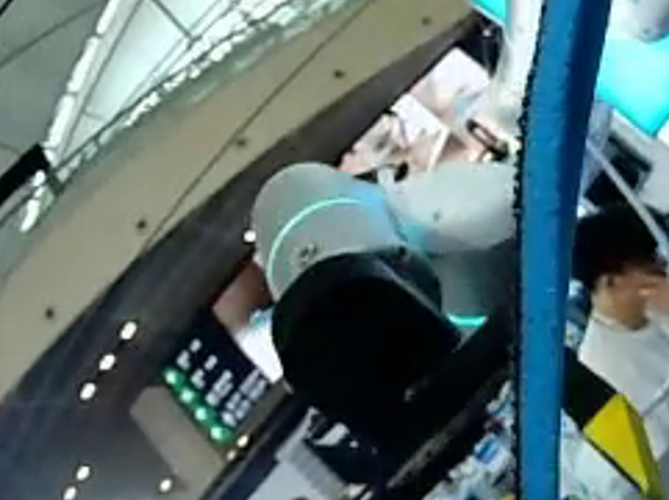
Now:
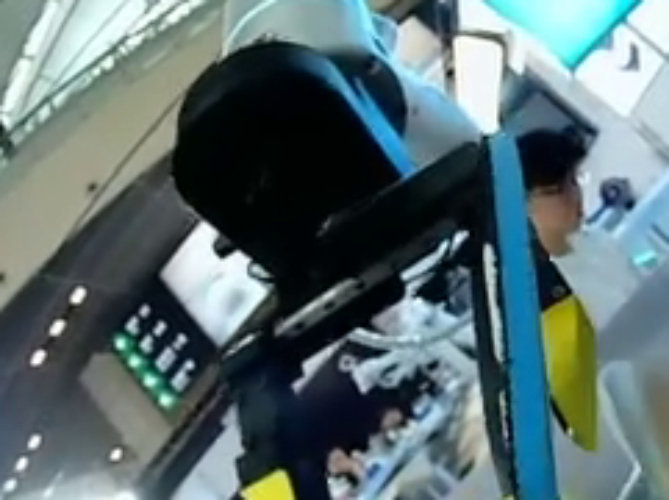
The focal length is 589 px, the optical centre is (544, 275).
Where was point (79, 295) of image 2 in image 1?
[129, 331]
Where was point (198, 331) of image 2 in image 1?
[248, 364]
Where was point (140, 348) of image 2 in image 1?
[191, 382]
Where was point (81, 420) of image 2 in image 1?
[131, 453]
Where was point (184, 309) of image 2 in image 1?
[234, 343]
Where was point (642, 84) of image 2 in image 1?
out of view
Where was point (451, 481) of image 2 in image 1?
out of view
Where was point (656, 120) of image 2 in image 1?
out of view
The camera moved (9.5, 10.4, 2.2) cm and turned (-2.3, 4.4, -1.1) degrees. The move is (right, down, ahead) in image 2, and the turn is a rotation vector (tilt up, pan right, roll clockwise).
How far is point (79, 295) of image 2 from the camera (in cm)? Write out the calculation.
In image 1: (129, 331)
Lens distortion: too large to triangulate
Depth by eye: about 519.9 cm
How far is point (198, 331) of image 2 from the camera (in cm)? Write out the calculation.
In image 1: (248, 364)
Lens distortion: too large to triangulate
Depth by eye: about 625.8 cm
